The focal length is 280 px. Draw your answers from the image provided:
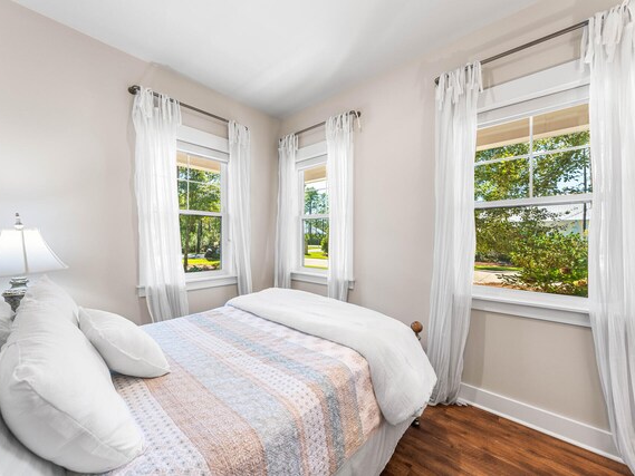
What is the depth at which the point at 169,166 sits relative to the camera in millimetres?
2499

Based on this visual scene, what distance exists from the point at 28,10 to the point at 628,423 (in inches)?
177

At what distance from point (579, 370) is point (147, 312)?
126 inches

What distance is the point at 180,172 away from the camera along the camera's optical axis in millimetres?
2830

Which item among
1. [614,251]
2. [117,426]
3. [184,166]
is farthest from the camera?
[184,166]

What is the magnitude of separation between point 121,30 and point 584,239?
11.8 ft

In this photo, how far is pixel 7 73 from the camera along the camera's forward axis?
5.90 feet

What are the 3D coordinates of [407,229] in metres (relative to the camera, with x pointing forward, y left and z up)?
(2.55, -0.79, 0.08)

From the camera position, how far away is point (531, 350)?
2006 mm

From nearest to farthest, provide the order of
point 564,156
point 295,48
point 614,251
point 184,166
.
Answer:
point 614,251, point 564,156, point 295,48, point 184,166

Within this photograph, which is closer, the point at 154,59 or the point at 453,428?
the point at 453,428

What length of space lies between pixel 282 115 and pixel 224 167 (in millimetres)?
1044

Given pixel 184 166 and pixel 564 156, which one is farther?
pixel 184 166

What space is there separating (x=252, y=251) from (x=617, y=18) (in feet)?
10.9

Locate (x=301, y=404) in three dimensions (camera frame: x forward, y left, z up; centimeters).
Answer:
(106, 6, -62)

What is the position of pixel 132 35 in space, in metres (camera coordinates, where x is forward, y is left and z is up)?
(2.14, 1.44, 1.57)

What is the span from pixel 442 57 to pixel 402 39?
37 centimetres

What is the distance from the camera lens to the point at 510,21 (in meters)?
2.06

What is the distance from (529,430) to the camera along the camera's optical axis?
195 cm

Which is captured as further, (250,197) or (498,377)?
(250,197)

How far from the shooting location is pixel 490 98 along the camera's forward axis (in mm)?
2148

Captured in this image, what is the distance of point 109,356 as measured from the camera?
42.8 inches

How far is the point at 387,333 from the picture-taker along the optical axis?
1582mm
